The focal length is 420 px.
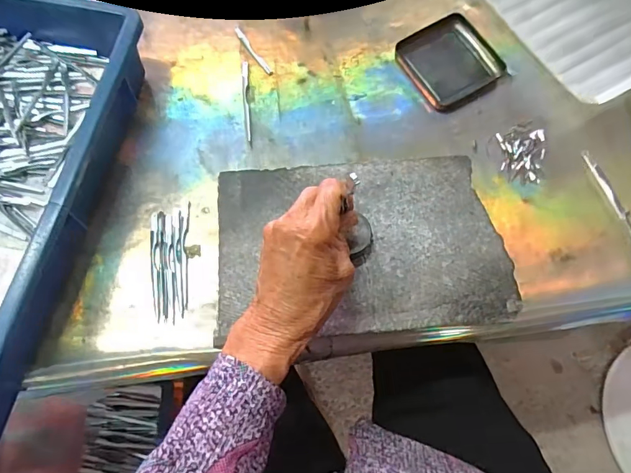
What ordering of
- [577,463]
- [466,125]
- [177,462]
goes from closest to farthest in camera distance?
[177,462], [466,125], [577,463]

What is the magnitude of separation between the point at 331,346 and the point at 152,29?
0.434 metres

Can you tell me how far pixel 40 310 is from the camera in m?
0.344

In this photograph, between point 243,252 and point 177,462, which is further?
point 243,252

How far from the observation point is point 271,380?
0.859ft

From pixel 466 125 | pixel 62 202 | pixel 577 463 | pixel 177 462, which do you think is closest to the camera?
pixel 177 462

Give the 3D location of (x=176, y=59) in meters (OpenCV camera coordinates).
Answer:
(-0.165, -0.210, 0.496)

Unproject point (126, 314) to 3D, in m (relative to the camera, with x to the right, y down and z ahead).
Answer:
(-0.178, 0.073, 0.391)

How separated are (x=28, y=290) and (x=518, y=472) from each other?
482 mm

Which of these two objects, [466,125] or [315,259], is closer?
[315,259]

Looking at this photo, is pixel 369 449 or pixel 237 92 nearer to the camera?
pixel 369 449

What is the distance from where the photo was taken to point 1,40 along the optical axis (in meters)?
0.457

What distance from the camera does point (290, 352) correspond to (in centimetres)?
26.8

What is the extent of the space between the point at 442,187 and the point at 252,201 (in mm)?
171

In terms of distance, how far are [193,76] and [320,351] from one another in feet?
1.120

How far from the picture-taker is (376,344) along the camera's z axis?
40.5 centimetres

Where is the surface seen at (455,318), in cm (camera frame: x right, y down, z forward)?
(11.3, 6.6, 34.8)

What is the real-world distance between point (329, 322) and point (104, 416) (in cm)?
45.0

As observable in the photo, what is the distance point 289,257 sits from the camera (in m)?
0.265

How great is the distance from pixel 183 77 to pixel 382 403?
0.448 metres

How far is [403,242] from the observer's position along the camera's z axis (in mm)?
366

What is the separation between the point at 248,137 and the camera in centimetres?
46.2

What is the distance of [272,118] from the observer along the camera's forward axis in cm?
46.9
